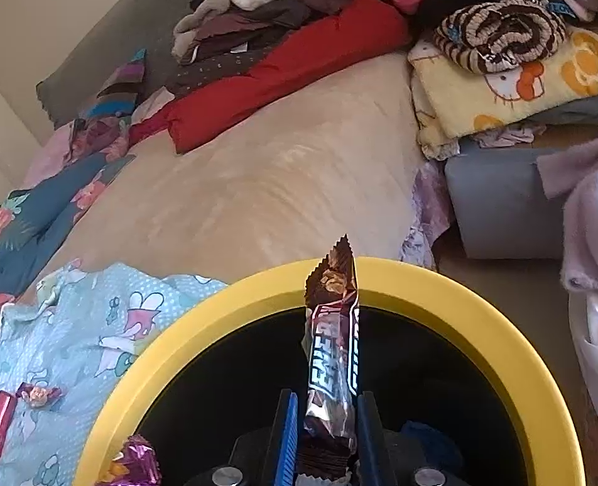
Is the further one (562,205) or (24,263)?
(24,263)

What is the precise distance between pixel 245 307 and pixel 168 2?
1.54m

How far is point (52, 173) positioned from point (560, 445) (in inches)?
58.58

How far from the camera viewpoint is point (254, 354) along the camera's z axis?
0.799 ft

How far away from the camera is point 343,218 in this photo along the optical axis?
0.46m

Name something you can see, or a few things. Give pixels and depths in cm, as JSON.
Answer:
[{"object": "brown candy bar wrapper", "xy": [331, 361], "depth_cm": 11.9}]

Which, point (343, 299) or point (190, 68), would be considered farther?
point (190, 68)

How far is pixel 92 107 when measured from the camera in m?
1.49

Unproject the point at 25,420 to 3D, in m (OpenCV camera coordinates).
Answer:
(-0.322, 0.184, 0.326)

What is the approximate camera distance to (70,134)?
1.34m

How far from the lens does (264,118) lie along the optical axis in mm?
624

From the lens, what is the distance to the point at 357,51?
2.070 feet

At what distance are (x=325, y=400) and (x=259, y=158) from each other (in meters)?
0.42

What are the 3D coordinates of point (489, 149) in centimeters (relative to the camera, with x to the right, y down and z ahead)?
(32.2, -17.3, 59.9)

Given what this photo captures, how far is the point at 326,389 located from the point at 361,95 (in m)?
0.55

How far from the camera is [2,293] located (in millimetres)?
801

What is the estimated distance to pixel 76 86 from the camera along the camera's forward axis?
1.75 metres

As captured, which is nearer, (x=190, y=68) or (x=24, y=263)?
(x=190, y=68)
